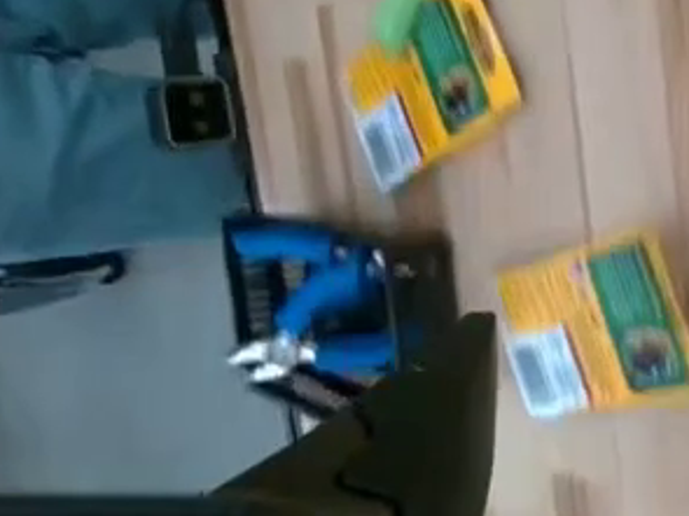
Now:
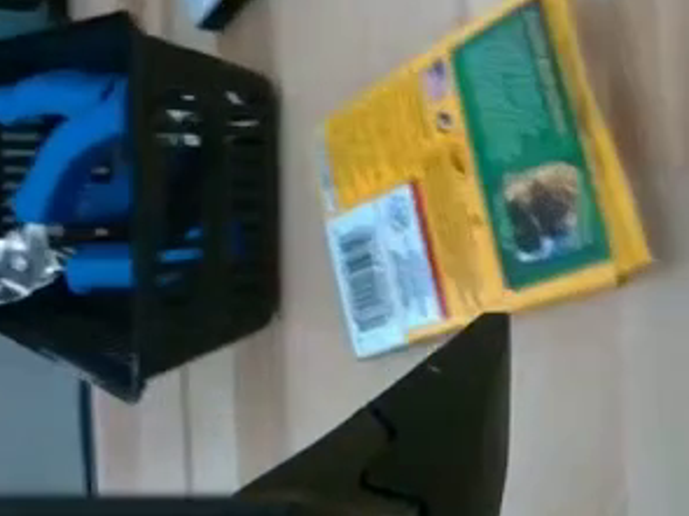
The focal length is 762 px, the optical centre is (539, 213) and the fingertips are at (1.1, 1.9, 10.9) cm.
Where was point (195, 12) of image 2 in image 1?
[381, 186]
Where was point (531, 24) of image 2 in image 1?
[637, 254]
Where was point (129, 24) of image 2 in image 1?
[357, 223]
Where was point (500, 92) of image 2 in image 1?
[619, 287]
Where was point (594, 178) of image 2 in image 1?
[678, 341]
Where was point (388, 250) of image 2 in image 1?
[550, 361]
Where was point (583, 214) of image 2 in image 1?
[673, 359]
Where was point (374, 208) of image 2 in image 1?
[538, 336]
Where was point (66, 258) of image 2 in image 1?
[311, 349]
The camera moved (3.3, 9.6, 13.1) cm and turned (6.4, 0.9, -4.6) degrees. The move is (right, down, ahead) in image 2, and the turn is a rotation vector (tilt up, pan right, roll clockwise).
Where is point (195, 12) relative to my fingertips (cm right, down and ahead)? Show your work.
In image 1: (381, 186)
Lens distortion: small
Without the rotation = (381, 186) rotated by (-6.4, -0.9, 4.6) degrees = (368, 258)
Parallax in y = 258 - 12 = 246 px
Pixels from centre = 258 - 213 = 45 px
Depth = (focal length · move down - pixels from centre · move ahead) / parallax = (762 · 9.6 - 45 · 13.1) / 246 = (7315.2 - 589.5) / 246 = 6725.7 / 246 = 27.3 cm
Right of the camera = (x - centre x) · depth / focal length = (195 - 539) · 27.3 / 762 = -12.3 cm
Down from the camera = (y - centre y) · depth / focal length = (12 - 213) · 27.3 / 762 = -7.2 cm
From the fingertips = (right, down, depth) - fingertips = (-12.3, -7.2, 27.3) - (1.1, 1.9, 10.9) = (-13.4, -9.1, 16.4) cm
Between the fingers? no
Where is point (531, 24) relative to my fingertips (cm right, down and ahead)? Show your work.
In image 1: (637, 254)
Lens distortion: small
Without the rotation = (637, 254) rotated by (-6.4, -0.9, 4.6) degrees = (619, 347)
Parallax in y = 347 - 24 = 323 px
Pixels from centre = 347 - 213 = 134 px
Depth = (focal length · move down - pixels from centre · move ahead) / parallax = (762 · 9.6 - 134 · 13.1) / 323 = (7315.2 - 1755.4) / 323 = 5559.8 / 323 = 17.2 cm
Right of the camera = (x - centre x) · depth / focal length = (531 - 539) · 17.2 / 762 = -0.2 cm
Down from the camera = (y - centre y) · depth / focal length = (24 - 213) · 17.2 / 762 = -4.3 cm
From the fingertips = (right, down, depth) - fingertips = (-0.2, -4.3, 17.2) - (1.1, 1.9, 10.9) = (-1.3, -6.2, 6.3) cm
Between the fingers? no
